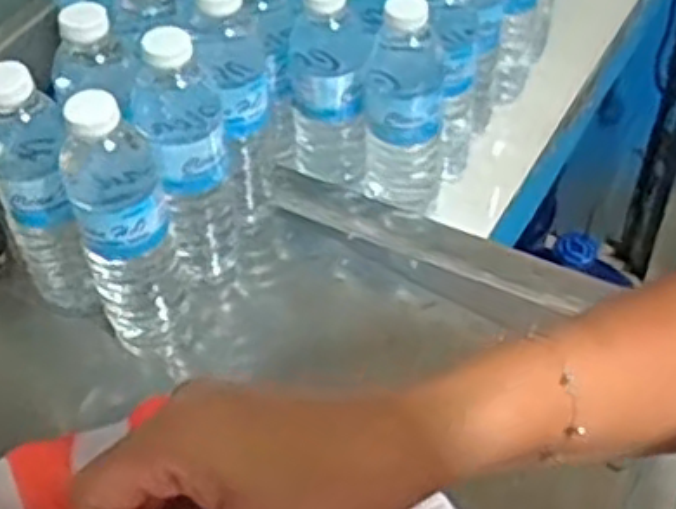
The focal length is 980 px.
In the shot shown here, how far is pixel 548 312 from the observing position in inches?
28.73

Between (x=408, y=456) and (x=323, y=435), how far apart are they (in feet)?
0.097

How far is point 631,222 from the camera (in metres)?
1.849

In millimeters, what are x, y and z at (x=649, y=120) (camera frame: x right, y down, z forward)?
(523, -226, 1662)

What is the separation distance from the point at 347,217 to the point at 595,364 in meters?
0.463

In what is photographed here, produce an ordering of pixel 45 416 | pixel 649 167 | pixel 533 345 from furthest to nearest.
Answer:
pixel 649 167 → pixel 45 416 → pixel 533 345

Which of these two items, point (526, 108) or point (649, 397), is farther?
point (526, 108)

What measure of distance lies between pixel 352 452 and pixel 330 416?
1.4cm

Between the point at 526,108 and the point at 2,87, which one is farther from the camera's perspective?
the point at 526,108

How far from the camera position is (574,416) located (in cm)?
34.8

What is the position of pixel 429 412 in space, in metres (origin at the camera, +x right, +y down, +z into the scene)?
(0.031, 0.054, 0.329)

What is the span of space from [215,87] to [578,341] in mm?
398

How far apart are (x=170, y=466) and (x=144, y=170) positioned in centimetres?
36.2

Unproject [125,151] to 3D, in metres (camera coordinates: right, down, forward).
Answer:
(-0.132, -0.064, 0.605)

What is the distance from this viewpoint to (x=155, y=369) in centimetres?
71.6

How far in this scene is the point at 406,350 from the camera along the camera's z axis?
0.716 metres

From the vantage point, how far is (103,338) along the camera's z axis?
728 millimetres

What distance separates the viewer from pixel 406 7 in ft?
2.313

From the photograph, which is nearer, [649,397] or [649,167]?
[649,397]

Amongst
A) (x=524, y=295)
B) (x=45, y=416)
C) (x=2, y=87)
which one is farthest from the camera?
(x=45, y=416)

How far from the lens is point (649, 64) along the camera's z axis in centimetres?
156.5

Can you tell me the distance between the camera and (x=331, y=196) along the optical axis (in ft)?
2.669

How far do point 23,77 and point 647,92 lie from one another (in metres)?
1.231
